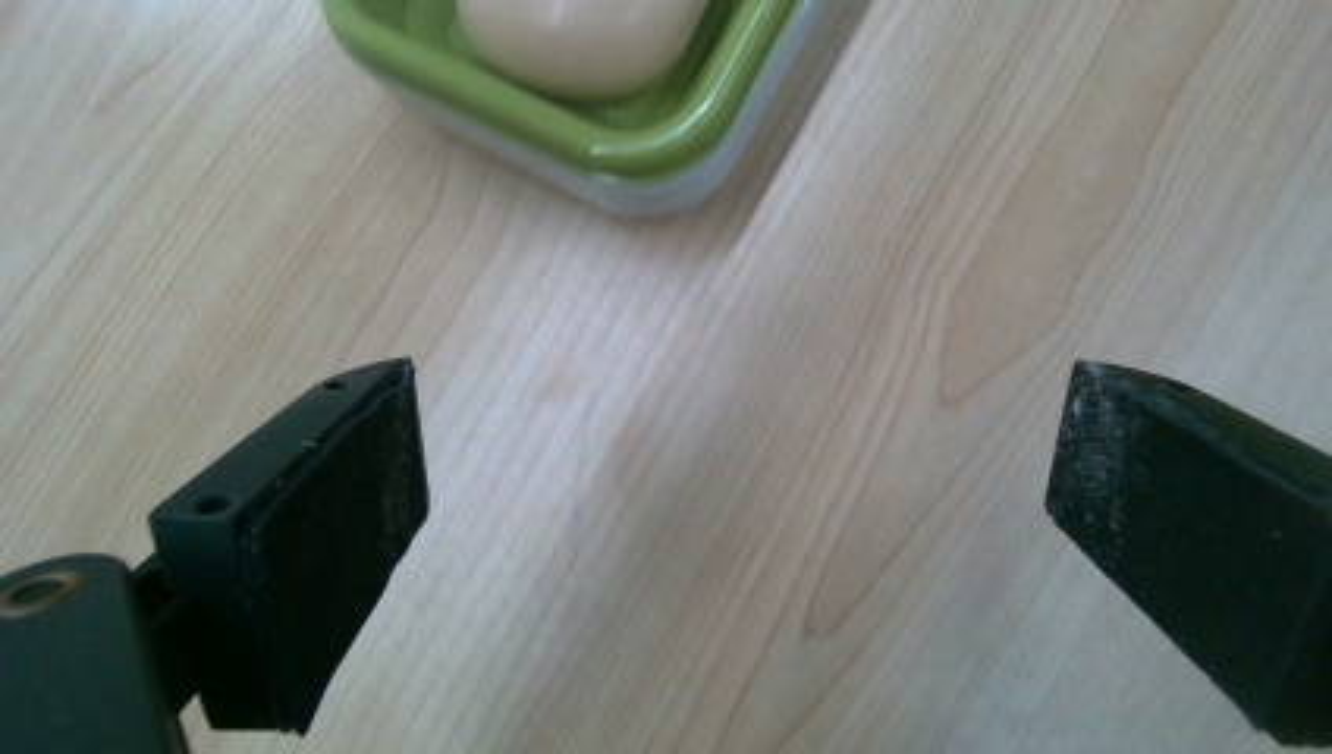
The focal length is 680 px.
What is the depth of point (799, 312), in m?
0.154
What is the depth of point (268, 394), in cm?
16.7
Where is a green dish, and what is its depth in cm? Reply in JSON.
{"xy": [636, 136], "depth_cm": 12.7}
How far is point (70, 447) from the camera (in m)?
0.172
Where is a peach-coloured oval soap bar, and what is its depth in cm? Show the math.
Position in the image: (579, 48)
Edge pixels: (479, 50), (680, 50)
Span in the image = 680 - 479 = 201 px
Real span ≈ 4.2 cm
Distance from the camera = focal length * real span / span in the image = 680 * 4.2 / 201 = 14.2 cm
